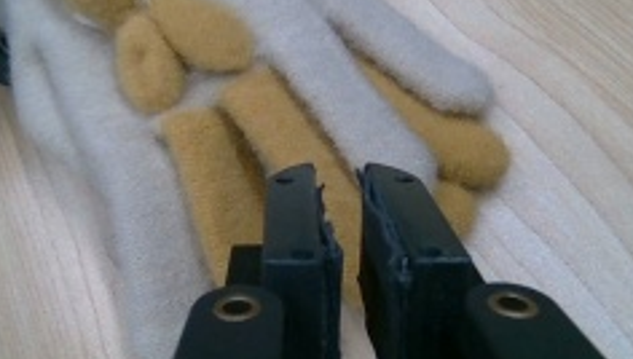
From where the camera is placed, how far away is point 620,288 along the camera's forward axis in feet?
0.477

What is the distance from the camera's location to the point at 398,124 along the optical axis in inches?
6.12

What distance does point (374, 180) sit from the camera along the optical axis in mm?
96

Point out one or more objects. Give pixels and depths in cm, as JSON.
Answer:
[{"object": "glove", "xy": [258, 12], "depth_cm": 16.2}]

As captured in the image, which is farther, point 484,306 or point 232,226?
point 232,226

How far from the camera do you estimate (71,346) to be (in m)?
0.147

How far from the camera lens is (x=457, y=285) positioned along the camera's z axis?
7.4 centimetres

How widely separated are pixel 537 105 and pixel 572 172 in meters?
0.022

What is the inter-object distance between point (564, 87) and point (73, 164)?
0.466 feet

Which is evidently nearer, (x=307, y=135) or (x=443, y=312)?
(x=443, y=312)

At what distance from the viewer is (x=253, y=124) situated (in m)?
0.151

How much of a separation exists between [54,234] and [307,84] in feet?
0.270

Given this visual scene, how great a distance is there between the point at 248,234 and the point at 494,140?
72 millimetres

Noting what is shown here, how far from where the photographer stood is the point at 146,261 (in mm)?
145

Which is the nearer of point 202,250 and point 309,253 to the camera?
point 309,253

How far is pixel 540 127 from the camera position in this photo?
166 millimetres

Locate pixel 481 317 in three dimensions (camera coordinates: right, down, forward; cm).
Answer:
(1.8, 1.6, 6.7)

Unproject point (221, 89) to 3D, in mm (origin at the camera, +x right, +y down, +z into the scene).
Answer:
(-26, -24, 156)
